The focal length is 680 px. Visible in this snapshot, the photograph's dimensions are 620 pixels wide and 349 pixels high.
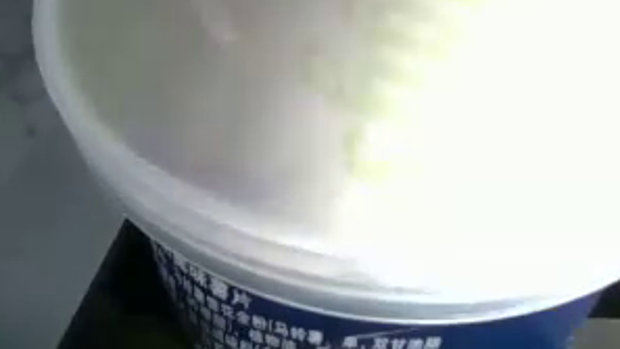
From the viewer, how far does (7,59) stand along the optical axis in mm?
269

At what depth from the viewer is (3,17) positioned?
0.842 ft

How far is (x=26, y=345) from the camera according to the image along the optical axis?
0.263 m

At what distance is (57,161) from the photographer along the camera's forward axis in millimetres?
306

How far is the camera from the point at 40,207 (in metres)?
0.291
